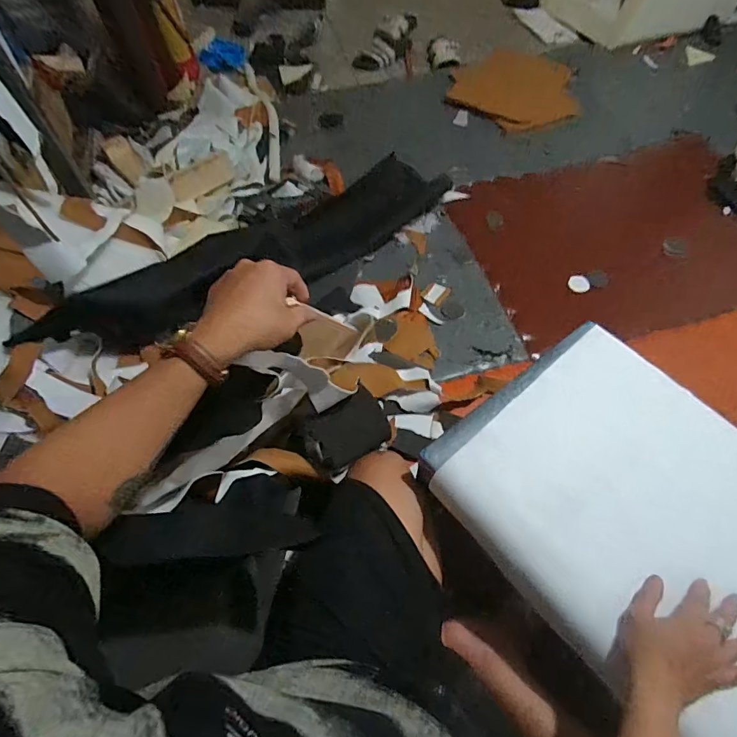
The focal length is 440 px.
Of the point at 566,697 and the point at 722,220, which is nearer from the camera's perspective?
the point at 566,697

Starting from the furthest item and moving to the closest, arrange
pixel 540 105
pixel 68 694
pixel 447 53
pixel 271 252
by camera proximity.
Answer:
pixel 447 53, pixel 540 105, pixel 271 252, pixel 68 694

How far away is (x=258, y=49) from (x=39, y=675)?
2218 mm

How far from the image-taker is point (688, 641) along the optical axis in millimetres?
444

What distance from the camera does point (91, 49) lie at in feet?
6.239

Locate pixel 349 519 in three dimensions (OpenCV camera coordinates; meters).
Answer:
(-0.026, 0.222, 0.620)

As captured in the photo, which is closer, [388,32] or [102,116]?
[102,116]

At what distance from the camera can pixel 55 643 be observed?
0.230 meters

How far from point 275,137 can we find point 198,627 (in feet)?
4.812

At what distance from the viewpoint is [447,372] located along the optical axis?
103.1cm

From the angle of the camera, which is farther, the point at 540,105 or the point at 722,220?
the point at 540,105

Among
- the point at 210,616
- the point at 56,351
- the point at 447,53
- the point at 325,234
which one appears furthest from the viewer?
the point at 447,53

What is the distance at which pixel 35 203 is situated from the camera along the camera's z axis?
890 millimetres

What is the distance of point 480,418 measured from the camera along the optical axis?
67.2cm

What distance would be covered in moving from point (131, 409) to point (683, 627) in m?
0.610

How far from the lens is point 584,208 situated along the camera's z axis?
1.277m

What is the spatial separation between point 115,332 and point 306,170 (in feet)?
2.692

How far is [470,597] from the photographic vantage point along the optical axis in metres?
0.729

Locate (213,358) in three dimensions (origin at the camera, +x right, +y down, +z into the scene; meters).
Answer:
(-0.138, -0.005, 0.408)

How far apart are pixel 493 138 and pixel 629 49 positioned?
29.33 inches

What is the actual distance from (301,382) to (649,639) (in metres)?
0.520

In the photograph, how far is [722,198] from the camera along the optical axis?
1.345 metres

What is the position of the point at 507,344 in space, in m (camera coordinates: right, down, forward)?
(0.333, -0.049, 1.062)
